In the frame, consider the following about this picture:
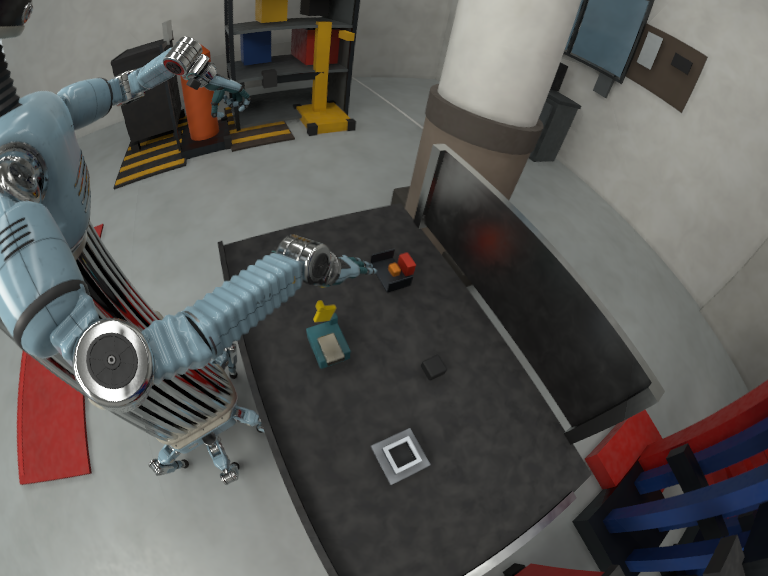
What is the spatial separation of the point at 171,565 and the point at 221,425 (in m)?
0.837

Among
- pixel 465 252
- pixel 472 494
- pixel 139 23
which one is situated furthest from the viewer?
pixel 139 23

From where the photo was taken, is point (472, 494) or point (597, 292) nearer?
point (472, 494)

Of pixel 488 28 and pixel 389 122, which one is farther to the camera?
pixel 389 122

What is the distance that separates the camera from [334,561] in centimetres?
48.8

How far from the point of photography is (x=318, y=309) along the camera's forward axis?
28.05 inches

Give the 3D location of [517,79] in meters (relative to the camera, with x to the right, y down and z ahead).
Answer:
(0.625, -0.976, 1.197)

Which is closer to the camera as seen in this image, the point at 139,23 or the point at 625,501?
the point at 625,501

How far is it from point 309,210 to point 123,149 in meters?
2.984

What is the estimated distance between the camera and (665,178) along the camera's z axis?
2574mm

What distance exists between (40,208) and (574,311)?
0.946 m

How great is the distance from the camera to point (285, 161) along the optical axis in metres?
2.851

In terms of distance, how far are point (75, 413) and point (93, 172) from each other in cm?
302.5

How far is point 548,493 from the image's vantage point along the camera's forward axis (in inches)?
24.19

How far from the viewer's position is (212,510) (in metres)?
1.098

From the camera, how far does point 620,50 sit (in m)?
2.322

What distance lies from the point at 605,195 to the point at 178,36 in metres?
6.437

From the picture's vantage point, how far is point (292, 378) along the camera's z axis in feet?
2.417

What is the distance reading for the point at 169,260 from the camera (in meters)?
1.944

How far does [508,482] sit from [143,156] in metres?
4.173

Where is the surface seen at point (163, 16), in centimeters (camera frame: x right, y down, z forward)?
(-313.3, -385.7, 261.3)

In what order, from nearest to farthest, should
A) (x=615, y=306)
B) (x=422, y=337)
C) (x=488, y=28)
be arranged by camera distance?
1. (x=422, y=337)
2. (x=488, y=28)
3. (x=615, y=306)

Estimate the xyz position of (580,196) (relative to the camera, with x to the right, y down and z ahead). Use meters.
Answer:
(2.427, -1.130, 3.355)
